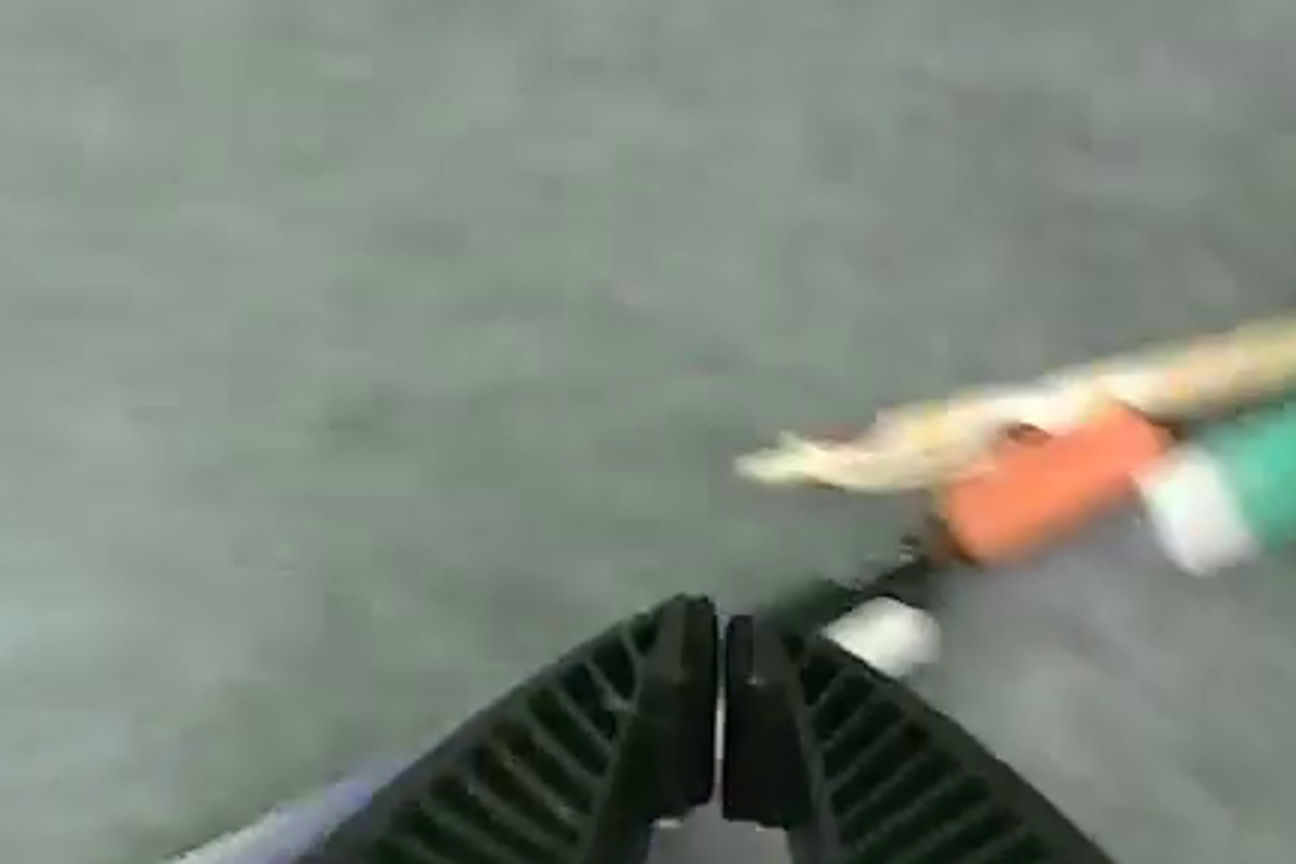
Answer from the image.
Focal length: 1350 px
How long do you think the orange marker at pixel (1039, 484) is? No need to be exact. about 2 in
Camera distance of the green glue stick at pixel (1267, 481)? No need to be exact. about 9 in
